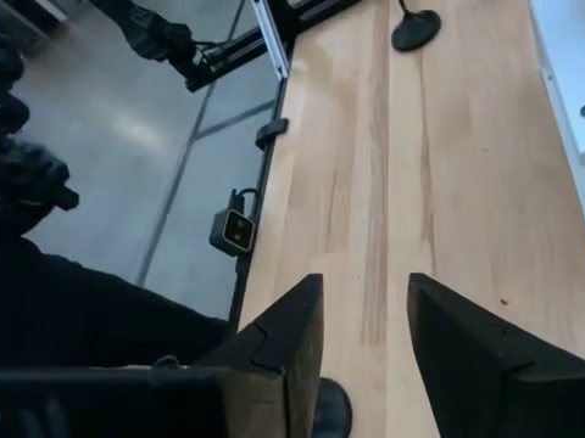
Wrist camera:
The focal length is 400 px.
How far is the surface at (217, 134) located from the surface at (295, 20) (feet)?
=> 6.6
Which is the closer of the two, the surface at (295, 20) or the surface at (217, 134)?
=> surface at (295, 20)
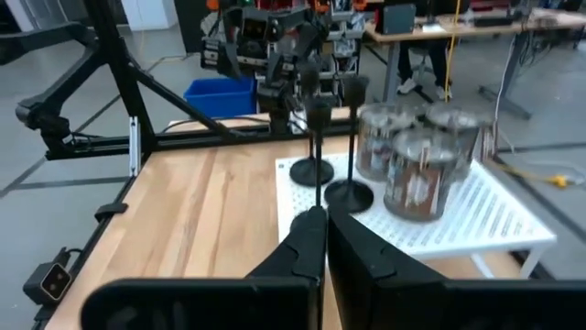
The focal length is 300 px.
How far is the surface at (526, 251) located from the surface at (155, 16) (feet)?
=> 19.6
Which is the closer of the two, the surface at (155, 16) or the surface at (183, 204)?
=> surface at (183, 204)
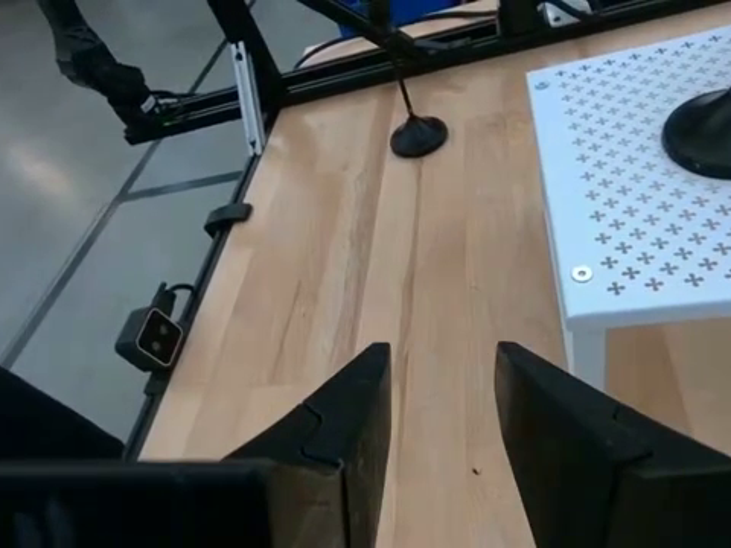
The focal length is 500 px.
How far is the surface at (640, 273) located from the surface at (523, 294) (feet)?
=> 0.6
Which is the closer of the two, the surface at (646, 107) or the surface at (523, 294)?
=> surface at (646, 107)
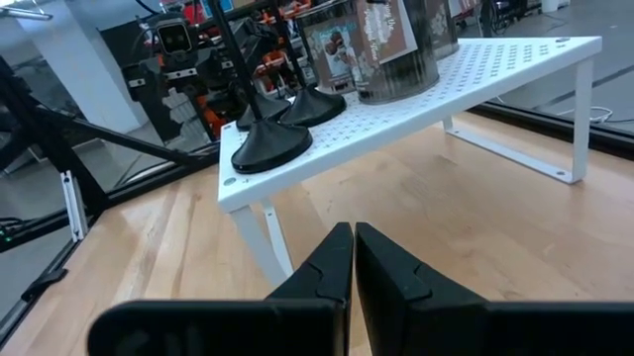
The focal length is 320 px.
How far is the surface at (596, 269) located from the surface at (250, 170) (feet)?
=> 0.9
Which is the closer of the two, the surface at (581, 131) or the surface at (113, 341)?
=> surface at (113, 341)
